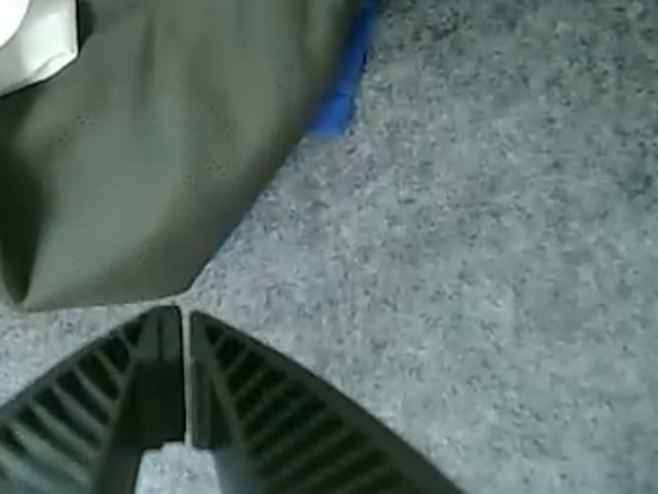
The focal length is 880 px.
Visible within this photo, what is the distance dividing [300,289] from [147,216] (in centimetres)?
7.8

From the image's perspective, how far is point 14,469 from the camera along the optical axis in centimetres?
9.6

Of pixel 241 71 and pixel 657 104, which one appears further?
pixel 657 104

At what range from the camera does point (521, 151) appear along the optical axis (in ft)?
0.800

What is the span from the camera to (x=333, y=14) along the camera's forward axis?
7.48 inches

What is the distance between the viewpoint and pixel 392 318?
255mm

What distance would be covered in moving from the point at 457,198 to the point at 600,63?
0.051 metres

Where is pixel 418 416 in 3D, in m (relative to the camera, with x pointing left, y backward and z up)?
(-0.025, -0.258, -0.047)

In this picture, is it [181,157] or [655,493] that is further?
[655,493]

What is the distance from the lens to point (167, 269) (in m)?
0.194

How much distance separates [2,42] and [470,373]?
0.497 ft

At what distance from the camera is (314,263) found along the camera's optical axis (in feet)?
0.842

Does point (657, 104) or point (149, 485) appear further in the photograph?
point (149, 485)

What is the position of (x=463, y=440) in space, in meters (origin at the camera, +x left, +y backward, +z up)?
(-0.037, -0.256, -0.053)

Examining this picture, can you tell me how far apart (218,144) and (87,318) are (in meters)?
0.105

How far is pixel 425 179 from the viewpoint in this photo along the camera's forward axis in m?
0.249

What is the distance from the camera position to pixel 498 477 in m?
0.255

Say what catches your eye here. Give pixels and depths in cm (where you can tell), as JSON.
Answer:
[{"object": "olive shirt", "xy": [100, 102], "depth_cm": 19.6}, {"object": "blue shirt", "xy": [337, 85]}]
